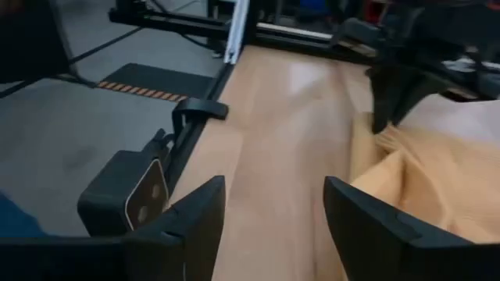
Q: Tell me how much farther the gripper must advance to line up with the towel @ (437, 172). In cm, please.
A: 14 centimeters
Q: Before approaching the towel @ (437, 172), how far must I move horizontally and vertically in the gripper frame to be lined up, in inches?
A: right by 7 inches; down by 3 inches
